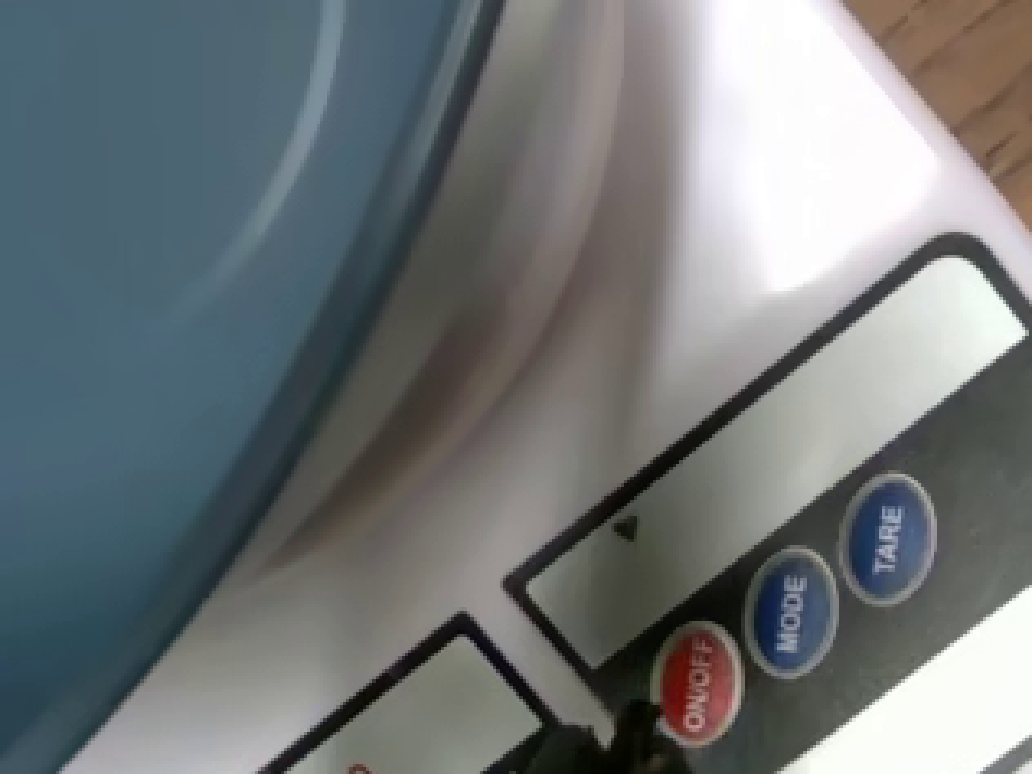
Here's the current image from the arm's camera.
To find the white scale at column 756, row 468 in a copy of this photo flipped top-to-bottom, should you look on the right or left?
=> Right.
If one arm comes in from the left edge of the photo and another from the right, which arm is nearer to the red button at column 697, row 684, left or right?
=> Right.
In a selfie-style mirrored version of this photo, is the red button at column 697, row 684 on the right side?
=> No.
